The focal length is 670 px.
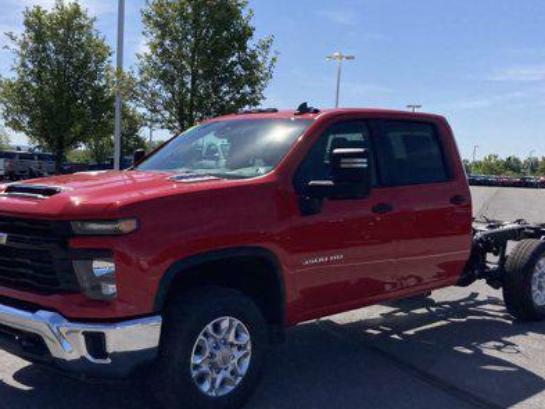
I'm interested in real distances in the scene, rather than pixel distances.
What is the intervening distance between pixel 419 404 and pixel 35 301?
2.57 metres

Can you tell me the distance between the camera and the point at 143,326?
143 inches

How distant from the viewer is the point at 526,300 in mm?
6842

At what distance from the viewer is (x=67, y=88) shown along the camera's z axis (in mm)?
40605

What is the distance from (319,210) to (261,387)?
1325 mm

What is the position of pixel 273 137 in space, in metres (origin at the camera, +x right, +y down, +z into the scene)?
(0.01, -0.48, 4.88)

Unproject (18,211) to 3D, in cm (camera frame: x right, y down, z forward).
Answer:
(-147, 4, 383)

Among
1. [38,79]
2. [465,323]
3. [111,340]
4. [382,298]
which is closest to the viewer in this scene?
[111,340]

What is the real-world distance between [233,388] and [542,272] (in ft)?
14.3

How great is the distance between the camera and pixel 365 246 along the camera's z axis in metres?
4.99

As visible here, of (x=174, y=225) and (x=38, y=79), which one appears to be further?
(x=38, y=79)

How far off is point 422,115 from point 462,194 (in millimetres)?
795

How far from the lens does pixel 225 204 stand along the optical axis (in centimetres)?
401

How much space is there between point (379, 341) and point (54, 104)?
37.7 meters

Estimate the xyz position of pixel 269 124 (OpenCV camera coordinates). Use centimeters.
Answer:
(-2, -60, 512)

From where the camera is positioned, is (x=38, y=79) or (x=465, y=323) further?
(x=38, y=79)

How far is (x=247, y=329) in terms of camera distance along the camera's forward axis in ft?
13.6

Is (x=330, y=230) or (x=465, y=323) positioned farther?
(x=465, y=323)

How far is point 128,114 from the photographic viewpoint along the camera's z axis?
4353cm

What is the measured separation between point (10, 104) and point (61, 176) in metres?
39.2

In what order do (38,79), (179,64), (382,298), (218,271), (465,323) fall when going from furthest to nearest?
(38,79)
(179,64)
(465,323)
(382,298)
(218,271)

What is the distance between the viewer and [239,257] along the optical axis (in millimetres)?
4139

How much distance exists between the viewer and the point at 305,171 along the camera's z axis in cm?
463
